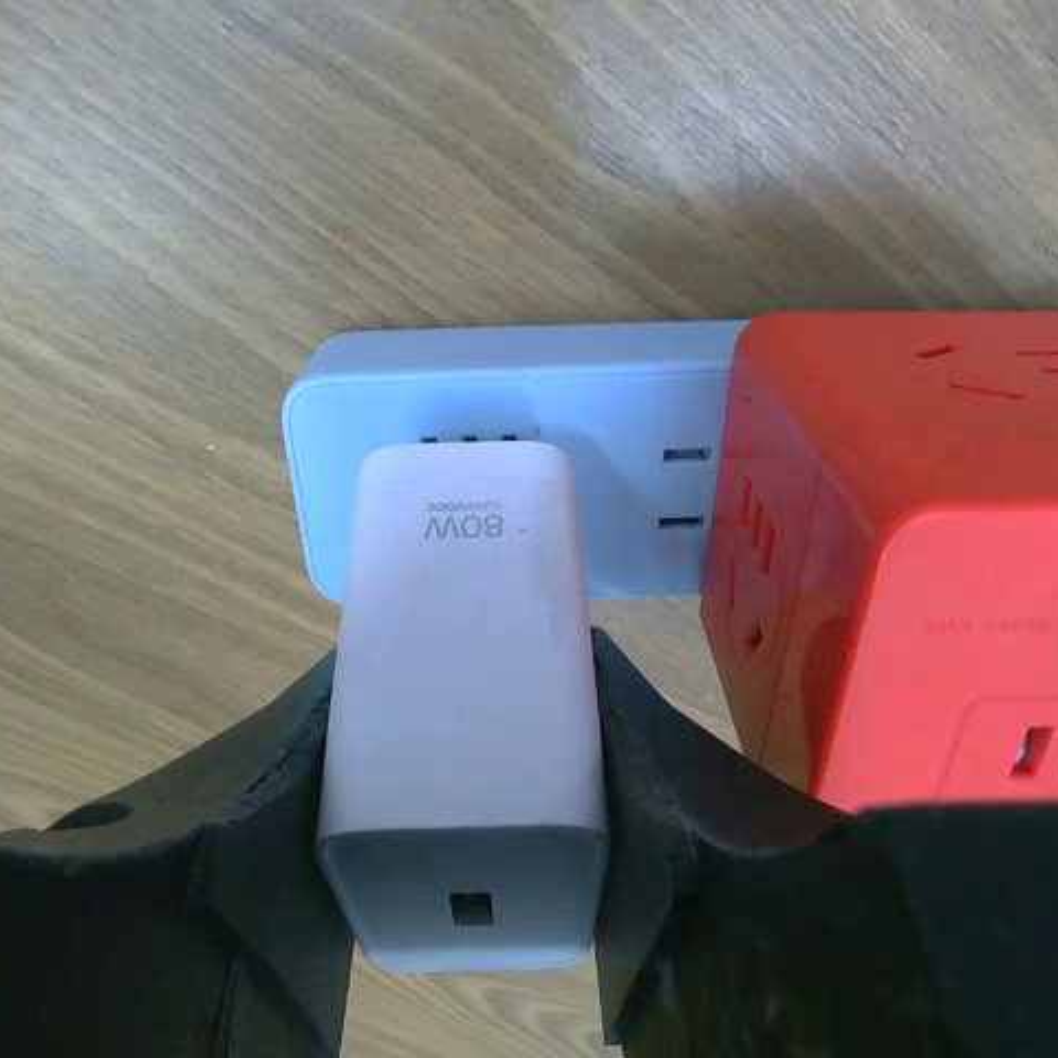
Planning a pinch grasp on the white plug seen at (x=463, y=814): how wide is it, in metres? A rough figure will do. 0.03 metres
